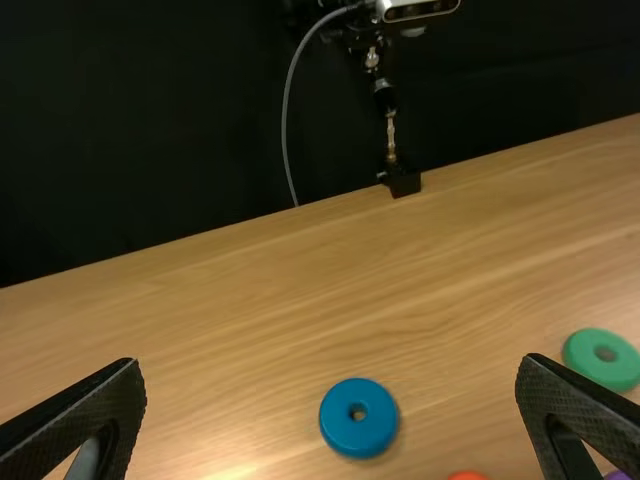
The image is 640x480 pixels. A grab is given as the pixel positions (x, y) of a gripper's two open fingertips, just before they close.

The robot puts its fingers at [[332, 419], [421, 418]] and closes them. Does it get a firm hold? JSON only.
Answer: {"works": false, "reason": "finger_hits_object"}

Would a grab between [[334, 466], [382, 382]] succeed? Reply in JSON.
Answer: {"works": true}

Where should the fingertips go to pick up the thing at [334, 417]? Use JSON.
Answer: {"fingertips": [[309, 428], [409, 414]]}

